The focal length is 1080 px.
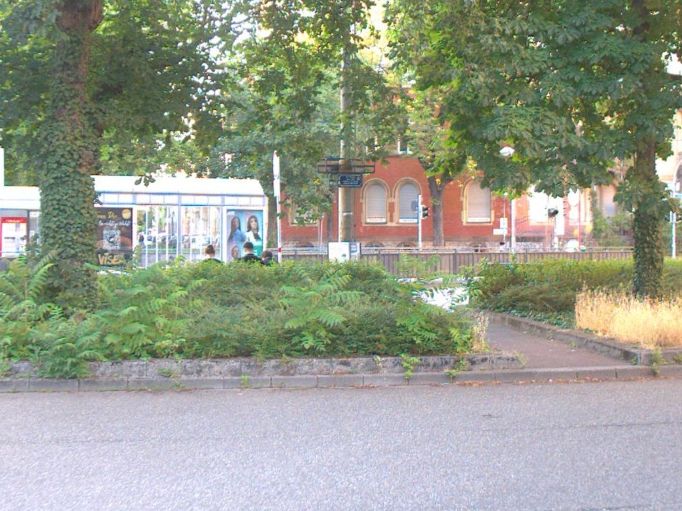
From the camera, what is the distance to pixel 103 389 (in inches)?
435

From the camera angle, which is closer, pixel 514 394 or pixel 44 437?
pixel 44 437

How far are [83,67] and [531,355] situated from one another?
6504 millimetres

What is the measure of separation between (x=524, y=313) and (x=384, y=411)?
26.7ft

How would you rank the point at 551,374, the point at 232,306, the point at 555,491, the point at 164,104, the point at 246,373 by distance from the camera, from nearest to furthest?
the point at 555,491 < the point at 246,373 < the point at 551,374 < the point at 232,306 < the point at 164,104

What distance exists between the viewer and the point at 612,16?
15646 millimetres

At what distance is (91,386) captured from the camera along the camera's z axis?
11058 mm

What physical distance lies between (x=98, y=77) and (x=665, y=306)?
26.1 feet

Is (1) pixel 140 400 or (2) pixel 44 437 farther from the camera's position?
(1) pixel 140 400

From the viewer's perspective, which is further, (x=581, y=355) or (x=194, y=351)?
(x=581, y=355)

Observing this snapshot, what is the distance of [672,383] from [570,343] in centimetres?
291

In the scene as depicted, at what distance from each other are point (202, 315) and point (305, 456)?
5361mm

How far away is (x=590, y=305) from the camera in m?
15.4

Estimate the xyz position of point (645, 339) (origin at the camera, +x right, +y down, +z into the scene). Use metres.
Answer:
(3.74, 0.99, 13.81)

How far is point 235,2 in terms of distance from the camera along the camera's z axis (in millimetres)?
17824

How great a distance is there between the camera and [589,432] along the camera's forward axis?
28.6 feet

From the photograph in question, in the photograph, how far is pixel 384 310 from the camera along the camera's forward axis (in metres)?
12.6

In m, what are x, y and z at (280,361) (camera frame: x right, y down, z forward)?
(-0.66, 1.09, 11.68)

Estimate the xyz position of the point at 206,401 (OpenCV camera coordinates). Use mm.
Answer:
(-1286, 1333, 10293)

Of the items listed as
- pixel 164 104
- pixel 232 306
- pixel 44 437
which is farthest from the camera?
pixel 164 104

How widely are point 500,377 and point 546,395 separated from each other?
4.63ft

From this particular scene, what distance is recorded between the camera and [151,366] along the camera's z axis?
11.4 meters

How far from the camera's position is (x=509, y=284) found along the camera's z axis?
19064mm
